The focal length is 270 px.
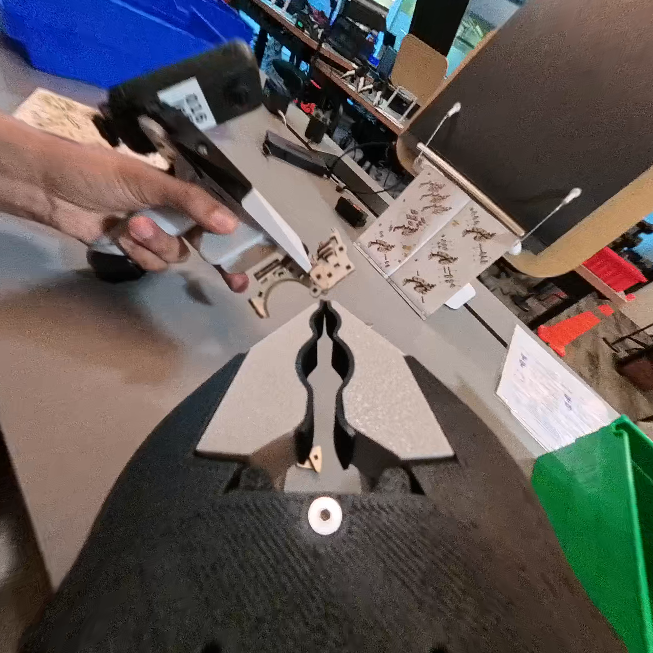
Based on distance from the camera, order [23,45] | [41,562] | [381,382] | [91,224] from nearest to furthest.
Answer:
[381,382]
[41,562]
[91,224]
[23,45]

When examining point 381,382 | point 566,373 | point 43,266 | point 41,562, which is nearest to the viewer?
point 381,382

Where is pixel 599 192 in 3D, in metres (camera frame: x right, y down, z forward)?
(0.349, -0.171, 0.350)

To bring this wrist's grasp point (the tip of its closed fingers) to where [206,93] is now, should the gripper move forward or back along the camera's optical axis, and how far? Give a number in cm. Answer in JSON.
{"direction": "forward", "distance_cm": 5.8}

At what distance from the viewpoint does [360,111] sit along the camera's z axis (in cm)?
187.1

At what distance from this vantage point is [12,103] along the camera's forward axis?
29.6 cm

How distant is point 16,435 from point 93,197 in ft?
0.473

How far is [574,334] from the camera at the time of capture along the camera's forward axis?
254.8cm

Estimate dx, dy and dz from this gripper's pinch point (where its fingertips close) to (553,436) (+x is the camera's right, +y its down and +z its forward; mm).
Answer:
(320, 170, 234)

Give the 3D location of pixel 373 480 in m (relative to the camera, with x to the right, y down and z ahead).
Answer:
(0.013, 0.042, 0.075)

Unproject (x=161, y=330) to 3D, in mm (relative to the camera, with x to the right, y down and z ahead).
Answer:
(-133, 3, 220)

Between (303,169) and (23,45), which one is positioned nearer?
(23,45)

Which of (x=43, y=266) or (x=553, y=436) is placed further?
(x=553, y=436)

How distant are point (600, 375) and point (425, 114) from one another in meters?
3.689

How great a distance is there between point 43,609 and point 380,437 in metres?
0.174

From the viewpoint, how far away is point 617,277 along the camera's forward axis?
1.303 m

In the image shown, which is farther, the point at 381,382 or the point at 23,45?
the point at 23,45

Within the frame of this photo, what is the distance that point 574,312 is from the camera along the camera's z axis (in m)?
3.872

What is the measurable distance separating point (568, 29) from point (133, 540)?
65.6cm

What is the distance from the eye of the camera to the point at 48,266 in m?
0.210

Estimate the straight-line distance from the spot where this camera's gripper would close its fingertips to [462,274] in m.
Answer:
0.322

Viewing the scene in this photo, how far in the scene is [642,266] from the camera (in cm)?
460.4

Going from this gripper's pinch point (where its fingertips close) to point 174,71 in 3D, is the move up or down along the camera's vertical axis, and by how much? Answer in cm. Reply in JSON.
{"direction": "up", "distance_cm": 17.0}

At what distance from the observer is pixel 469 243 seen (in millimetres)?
396

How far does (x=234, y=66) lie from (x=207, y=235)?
13.3 cm

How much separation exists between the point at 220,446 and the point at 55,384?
0.572ft

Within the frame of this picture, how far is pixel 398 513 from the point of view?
5.0 centimetres
